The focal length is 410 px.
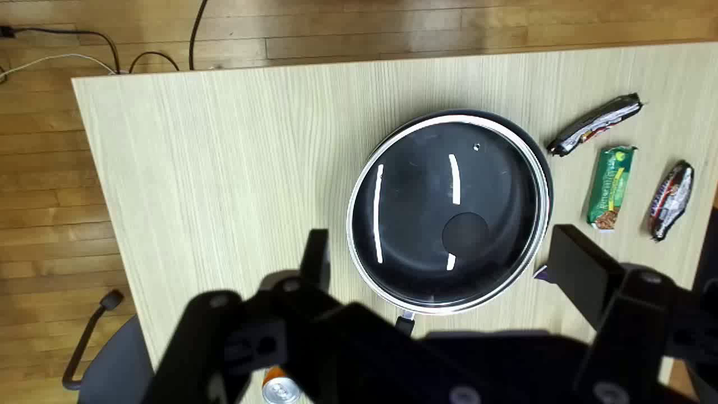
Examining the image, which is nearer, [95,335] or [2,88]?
[2,88]

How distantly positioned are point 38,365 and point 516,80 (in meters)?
1.811

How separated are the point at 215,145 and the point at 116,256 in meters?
1.052

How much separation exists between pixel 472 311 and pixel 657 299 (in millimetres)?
611

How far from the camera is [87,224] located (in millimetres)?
1312

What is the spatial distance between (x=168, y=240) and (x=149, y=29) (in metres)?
0.839

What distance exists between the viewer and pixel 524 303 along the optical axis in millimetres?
680

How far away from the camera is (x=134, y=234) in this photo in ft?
1.890

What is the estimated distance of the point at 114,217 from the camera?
0.565 m

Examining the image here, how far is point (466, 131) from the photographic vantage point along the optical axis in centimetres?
57.2

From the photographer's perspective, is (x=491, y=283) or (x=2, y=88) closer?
(x=491, y=283)

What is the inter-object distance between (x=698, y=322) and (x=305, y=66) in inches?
19.42

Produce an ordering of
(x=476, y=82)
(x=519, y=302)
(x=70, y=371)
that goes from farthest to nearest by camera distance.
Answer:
(x=70, y=371) → (x=519, y=302) → (x=476, y=82)

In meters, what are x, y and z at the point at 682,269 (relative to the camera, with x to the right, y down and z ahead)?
(0.537, 0.122, 0.689)

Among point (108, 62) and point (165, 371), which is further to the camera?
point (108, 62)

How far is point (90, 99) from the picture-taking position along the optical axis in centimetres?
51.2

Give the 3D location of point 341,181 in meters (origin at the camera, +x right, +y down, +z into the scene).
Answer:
(-0.030, -0.022, 0.581)

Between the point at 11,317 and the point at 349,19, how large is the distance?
1.500 metres

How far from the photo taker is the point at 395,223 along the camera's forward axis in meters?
0.607

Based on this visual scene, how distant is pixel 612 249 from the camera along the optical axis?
2.174 ft

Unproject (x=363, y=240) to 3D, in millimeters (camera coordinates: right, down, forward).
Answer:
(1, 61, 582)

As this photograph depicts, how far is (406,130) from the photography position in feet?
1.656

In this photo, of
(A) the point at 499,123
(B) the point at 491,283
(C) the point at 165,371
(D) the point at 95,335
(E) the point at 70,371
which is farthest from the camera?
(D) the point at 95,335
